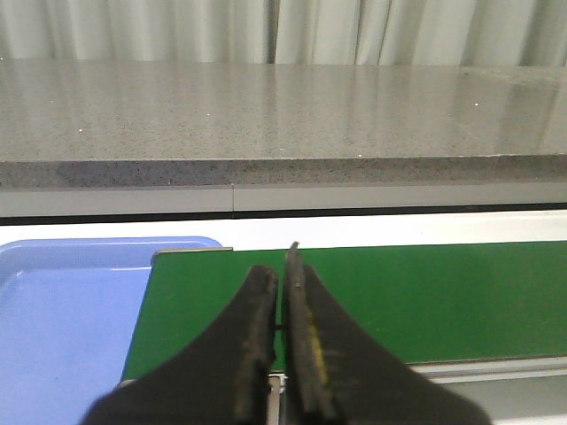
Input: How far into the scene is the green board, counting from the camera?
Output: 0.378 meters
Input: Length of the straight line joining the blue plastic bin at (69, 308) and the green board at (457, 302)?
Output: 0.380 meters
